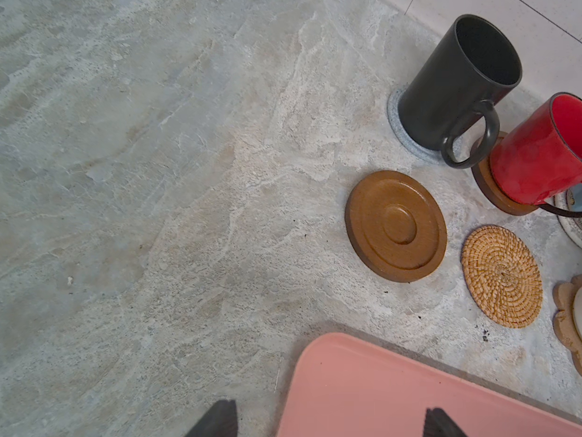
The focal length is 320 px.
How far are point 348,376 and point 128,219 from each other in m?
0.207

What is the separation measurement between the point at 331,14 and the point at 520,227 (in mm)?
345

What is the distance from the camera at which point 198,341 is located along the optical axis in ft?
0.780

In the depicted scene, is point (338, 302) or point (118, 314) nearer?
point (118, 314)

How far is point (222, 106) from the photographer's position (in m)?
0.320

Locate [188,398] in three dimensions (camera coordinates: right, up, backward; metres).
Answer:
(-0.069, -0.116, -0.223)

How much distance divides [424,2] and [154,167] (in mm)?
448

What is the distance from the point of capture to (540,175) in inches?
12.32

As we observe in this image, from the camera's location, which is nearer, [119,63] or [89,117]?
[89,117]

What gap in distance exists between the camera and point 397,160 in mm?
348

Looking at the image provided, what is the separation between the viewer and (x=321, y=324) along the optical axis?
26.1 cm

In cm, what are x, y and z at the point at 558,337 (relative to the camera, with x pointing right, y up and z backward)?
(29.5, -12.3, -30.7)

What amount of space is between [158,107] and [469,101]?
28.9cm

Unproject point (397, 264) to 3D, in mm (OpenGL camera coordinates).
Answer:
(102, -41, -288)

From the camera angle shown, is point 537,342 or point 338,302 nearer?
point 338,302

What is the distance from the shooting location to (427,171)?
1.159 ft

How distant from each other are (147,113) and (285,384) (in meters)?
0.243

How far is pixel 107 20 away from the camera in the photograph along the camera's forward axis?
0.327m

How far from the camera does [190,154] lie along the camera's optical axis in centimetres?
29.3

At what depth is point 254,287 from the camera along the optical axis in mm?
261

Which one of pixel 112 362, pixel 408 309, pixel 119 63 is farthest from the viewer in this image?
pixel 119 63

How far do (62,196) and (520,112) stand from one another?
0.559 m

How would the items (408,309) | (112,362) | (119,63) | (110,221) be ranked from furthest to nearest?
1. (119,63)
2. (408,309)
3. (110,221)
4. (112,362)
